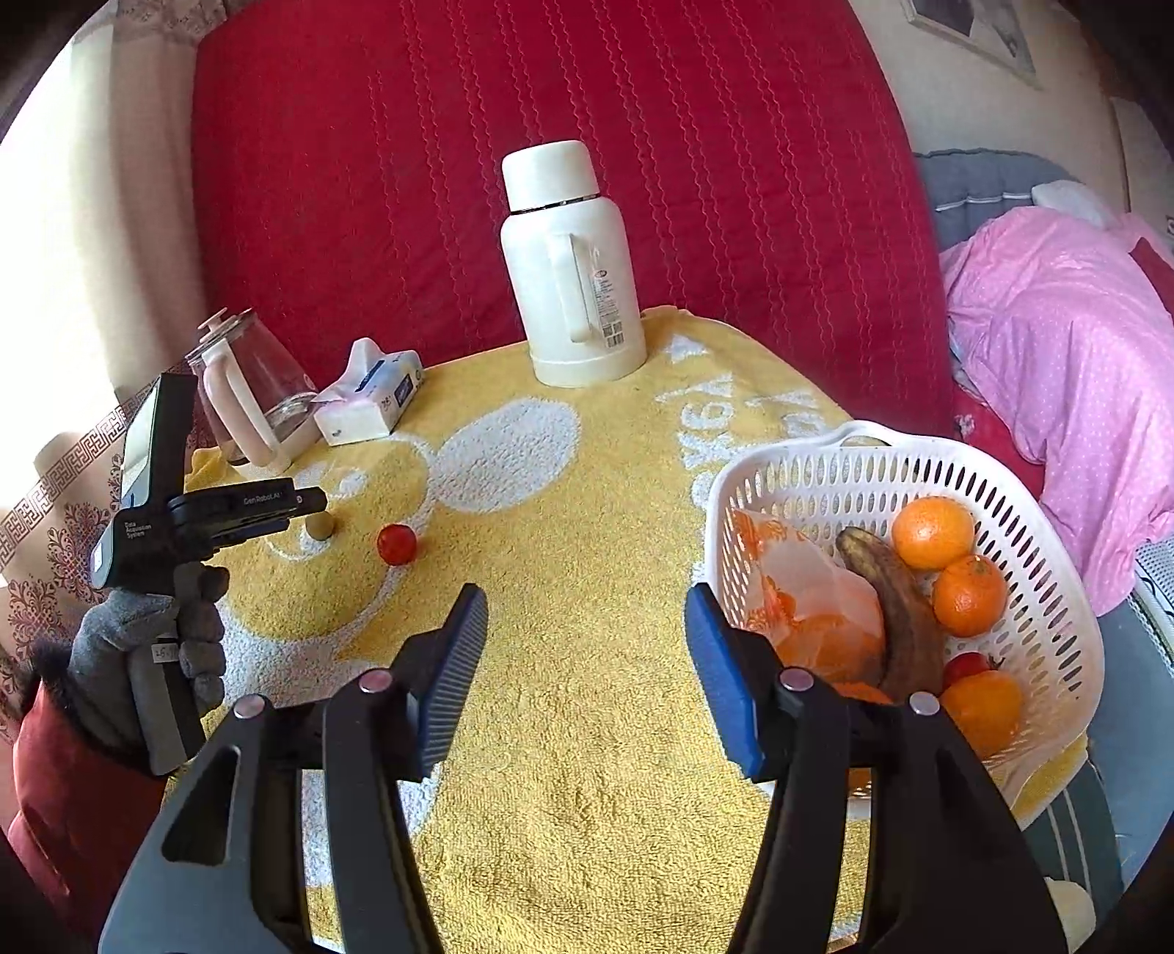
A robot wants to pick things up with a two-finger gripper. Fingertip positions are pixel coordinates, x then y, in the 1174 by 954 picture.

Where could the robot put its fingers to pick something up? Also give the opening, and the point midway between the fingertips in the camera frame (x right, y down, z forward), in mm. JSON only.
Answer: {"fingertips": [[361, 574], [442, 525]], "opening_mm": 69, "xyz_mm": [-126, 48, 297]}

